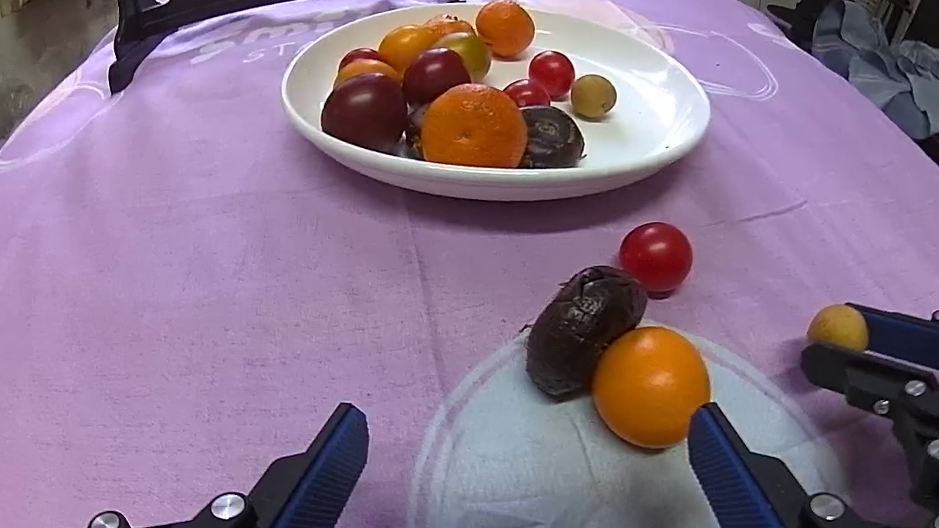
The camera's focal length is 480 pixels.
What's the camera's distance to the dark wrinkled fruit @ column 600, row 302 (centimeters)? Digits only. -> 14.2
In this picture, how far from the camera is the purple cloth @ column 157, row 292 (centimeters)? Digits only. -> 16.3
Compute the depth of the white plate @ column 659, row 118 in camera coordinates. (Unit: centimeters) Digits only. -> 27.6
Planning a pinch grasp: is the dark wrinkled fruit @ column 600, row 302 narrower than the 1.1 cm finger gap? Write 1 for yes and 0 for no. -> 0
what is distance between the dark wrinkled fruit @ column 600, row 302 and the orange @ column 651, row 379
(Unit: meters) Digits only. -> 0.028
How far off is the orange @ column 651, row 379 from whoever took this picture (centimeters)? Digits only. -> 13.5
